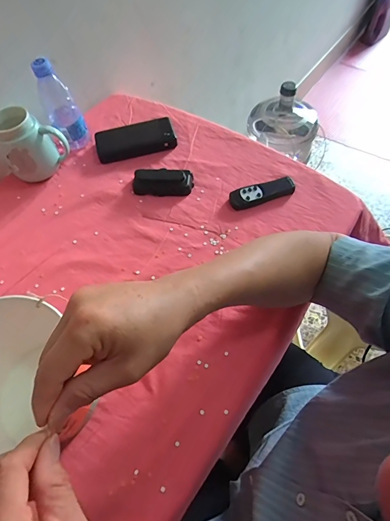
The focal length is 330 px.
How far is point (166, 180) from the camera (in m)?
0.592
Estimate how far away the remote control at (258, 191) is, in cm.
57.8
